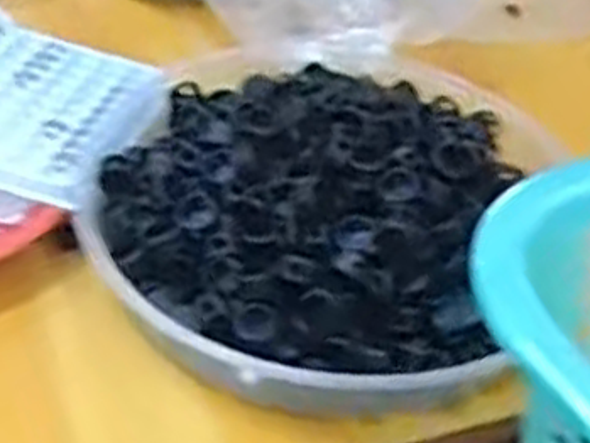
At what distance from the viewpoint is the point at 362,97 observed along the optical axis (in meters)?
0.520

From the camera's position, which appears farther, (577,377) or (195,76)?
(195,76)

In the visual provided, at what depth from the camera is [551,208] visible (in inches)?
13.56

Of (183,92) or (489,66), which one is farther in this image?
(489,66)

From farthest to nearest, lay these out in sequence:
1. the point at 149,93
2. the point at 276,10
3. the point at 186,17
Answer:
the point at 186,17, the point at 276,10, the point at 149,93

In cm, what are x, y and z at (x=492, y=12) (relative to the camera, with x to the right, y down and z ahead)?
(12.5, -13.2, 71.0)

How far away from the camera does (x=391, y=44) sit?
59.7 centimetres

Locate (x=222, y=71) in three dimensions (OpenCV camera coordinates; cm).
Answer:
(-3.6, -7.5, 56.1)

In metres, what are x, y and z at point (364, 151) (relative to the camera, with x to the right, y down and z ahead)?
(0.030, -0.030, 0.482)

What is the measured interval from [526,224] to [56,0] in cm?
46.0

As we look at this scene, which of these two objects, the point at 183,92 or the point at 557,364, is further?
the point at 183,92

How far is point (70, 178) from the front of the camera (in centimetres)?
50.5

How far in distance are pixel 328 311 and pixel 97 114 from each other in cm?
17.7

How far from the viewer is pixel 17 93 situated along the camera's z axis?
55.2cm

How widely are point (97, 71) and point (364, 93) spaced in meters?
0.148

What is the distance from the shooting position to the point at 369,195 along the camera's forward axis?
471 mm

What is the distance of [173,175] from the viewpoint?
0.491 meters

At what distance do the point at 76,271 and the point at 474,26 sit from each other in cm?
32.4

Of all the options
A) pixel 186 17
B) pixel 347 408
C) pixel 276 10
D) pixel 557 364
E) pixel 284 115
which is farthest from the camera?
pixel 186 17

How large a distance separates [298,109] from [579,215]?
0.615 feet

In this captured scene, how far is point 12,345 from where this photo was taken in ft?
1.614

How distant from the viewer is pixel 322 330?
1.450 feet

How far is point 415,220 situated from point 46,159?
0.171 meters
